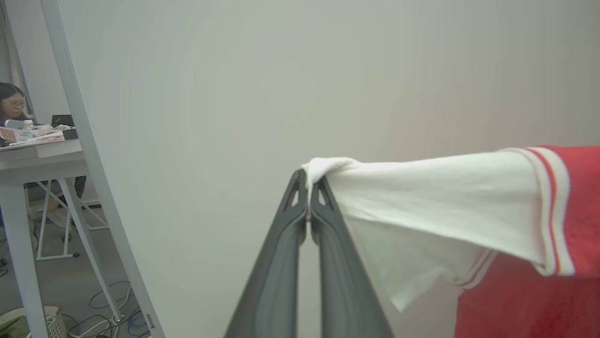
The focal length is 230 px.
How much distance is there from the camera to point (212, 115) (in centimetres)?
27.4

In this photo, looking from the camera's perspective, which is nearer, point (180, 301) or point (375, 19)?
point (375, 19)

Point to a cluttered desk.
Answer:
(42, 157)

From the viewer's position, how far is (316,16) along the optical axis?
28.1cm

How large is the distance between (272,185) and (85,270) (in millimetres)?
1556

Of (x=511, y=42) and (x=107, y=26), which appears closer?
(x=107, y=26)

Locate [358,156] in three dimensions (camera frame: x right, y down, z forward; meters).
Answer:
(0.082, -0.007, 0.311)

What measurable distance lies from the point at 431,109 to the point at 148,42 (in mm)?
352

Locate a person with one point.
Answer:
[11, 105]

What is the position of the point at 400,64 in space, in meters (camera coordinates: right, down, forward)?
(0.132, -0.124, 0.293)

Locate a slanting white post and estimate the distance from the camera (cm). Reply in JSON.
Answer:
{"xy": [96, 155], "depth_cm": 25.2}

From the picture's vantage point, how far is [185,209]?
0.37 metres

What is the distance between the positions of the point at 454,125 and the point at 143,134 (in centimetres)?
41.1

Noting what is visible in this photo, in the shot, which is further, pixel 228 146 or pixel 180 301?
pixel 180 301

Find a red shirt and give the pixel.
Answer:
(525, 301)

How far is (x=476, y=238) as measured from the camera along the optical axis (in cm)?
11.3

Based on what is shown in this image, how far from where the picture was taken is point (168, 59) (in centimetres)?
23.5

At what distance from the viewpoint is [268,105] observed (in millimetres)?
272

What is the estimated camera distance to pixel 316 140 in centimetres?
30.2

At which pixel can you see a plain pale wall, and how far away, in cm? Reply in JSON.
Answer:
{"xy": [281, 70], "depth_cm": 25.9}

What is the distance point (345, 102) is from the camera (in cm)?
28.8

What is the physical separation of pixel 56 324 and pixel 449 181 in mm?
1292
